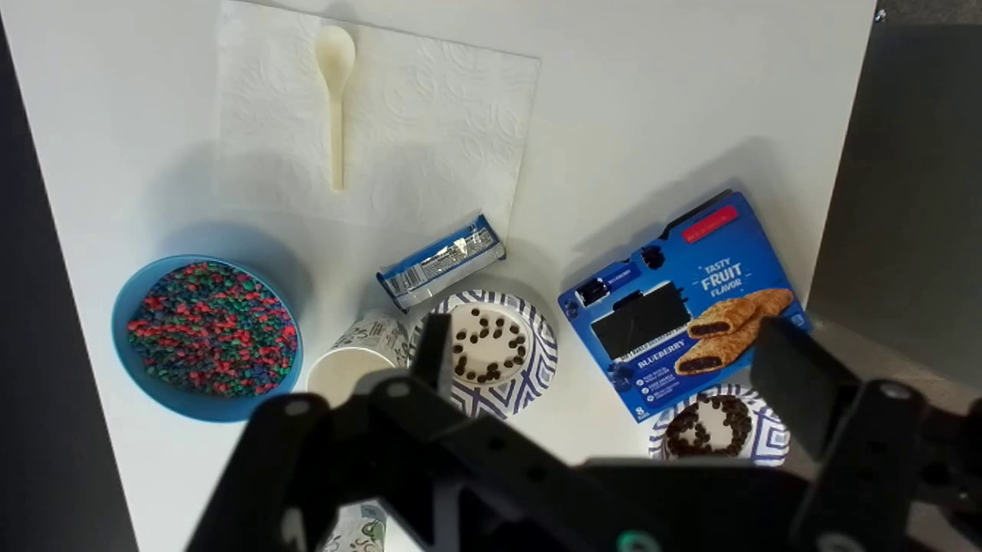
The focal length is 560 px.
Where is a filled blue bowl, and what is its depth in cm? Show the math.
Pixel: (185, 407)
Edge pixels: (134, 382), (275, 291)
Span in pixels = sqrt((275 - 134)^2 + (382 - 291)^2) = 168 px
True span ≈ 16.2 cm
Distance = focal length * true span / span in pixels = 560 * 16.2 / 168 = 54.0 cm
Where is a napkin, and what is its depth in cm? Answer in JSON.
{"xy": [437, 130], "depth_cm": 52.2}
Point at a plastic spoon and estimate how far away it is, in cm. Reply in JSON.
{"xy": [337, 103], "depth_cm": 50.9}
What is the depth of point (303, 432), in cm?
10.1
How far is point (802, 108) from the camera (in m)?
0.516
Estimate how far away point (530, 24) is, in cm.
49.0
